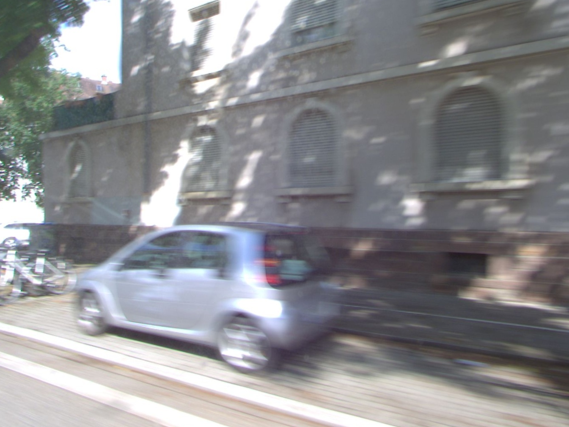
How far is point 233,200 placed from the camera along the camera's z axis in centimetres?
1005

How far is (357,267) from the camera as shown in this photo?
8396 mm

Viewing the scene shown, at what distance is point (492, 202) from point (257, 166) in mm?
4929

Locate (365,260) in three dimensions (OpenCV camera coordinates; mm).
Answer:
(1601, 895, 8332)

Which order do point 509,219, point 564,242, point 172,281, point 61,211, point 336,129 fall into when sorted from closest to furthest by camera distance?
point 172,281
point 564,242
point 509,219
point 336,129
point 61,211

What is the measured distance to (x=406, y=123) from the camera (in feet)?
26.3

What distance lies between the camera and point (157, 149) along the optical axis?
446 inches

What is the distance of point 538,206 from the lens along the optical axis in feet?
23.0

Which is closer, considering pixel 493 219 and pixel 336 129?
pixel 493 219

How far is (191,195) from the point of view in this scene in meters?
10.6

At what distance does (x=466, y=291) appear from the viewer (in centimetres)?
745

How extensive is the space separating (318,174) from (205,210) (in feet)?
10.4

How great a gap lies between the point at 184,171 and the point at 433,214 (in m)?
6.25

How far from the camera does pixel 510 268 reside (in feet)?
23.3

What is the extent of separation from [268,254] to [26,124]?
22.5m

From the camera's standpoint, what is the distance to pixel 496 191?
23.9 ft

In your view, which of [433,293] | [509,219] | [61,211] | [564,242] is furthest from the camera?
[61,211]

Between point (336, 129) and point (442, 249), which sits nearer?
point (442, 249)

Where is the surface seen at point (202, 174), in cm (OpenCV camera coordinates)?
(-214, -98, 1068)

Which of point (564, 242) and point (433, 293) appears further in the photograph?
point (433, 293)

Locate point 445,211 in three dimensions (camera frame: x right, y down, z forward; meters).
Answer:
(2.92, -0.03, 7.72)

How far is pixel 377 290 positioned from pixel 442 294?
1189 mm

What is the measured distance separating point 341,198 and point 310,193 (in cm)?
68
